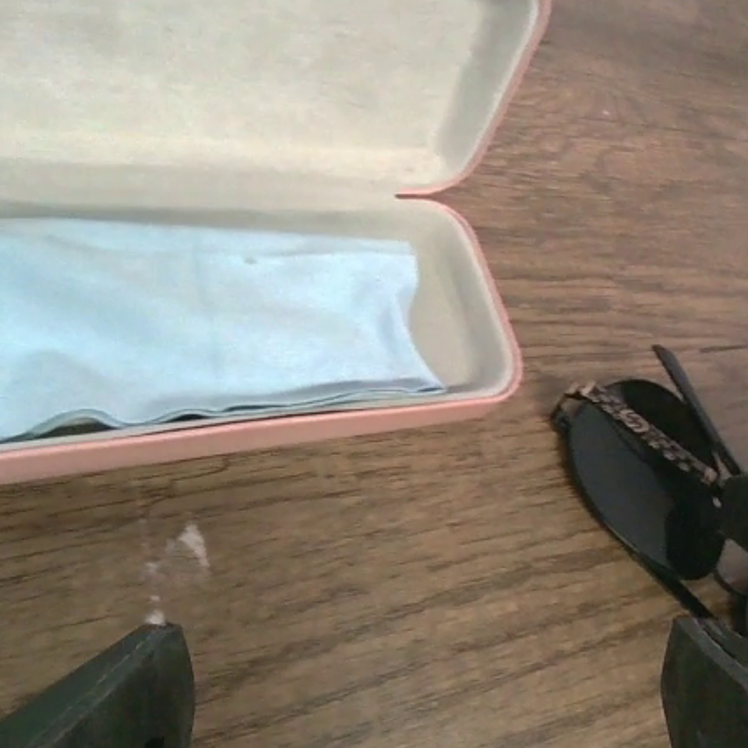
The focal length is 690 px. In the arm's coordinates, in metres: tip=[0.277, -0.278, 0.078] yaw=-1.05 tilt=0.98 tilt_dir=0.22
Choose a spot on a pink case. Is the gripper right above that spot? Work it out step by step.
Pink case: pixel (360, 105)
Spot straight below the gripper: (307, 704)
Error right in the picture ~ -0.005 m (measured in the arm's xy plane; from this camera angle, the point appears right of the landing spot)
Error up in the picture ~ 0.147 m
Picture right, in the arm's axes = (cos(yaw), sin(yaw)) = (cos(-1.05), sin(-1.05)) = (0.498, -0.867)
Picture up, in the arm's axes = (-sin(yaw), cos(yaw)) = (0.867, 0.498)
Move = error right * picture right + error up * picture up = -0.005 * (0.498, -0.867) + 0.147 * (0.867, 0.498) = (0.125, 0.078) m
New position = tip + move = (0.277, -0.278) + (0.125, 0.078) = (0.402, -0.200) m
Length of the move = sqrt(0.125**2 + 0.078**2) = 0.147 m
Lined up (within 0.02 m)? 0.147 >= 0.02, so no
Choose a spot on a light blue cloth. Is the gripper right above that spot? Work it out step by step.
Light blue cloth: pixel (4, 329)
Spot straight below the gripper: (307, 704)
Error right in the picture ~ -0.076 m
Error up in the picture ~ 0.073 m
Picture right, in the arm's axes = (cos(yaw), sin(yaw)) = (cos(-1.05), sin(-1.05)) = (0.498, -0.867)
Picture up, in the arm's axes = (-sin(yaw), cos(yaw)) = (0.867, 0.498)
Move = error right * picture right + error up * picture up = -0.076 * (0.498, -0.867) + 0.073 * (0.867, 0.498) = (0.025, 0.102) m
New position = tip + move = (0.277, -0.278) + (0.025, 0.102) = (0.302, -0.176) m
Length of the move = sqrt(0.025**2 + 0.102**2) = 0.105 m
Lined up (within 0.02 m)? 0.105 >= 0.02, so no
